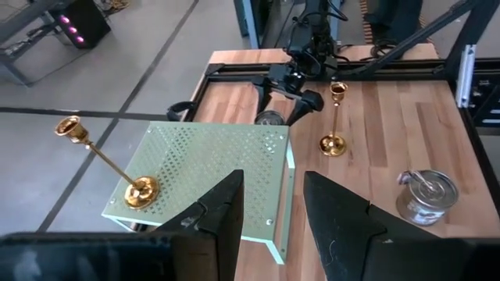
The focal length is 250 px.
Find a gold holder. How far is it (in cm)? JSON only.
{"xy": [143, 190], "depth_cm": 46.0}
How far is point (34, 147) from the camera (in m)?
2.087
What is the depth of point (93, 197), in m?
1.679
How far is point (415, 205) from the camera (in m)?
0.462
